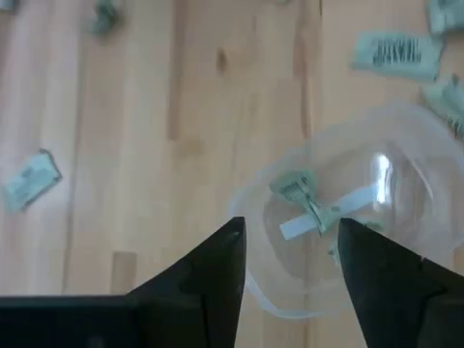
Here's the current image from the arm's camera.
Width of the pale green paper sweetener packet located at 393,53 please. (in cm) 3.2 centimetres
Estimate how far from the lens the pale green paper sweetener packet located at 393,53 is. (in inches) 9.0 inches
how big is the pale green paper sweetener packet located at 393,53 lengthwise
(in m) 0.059 metres
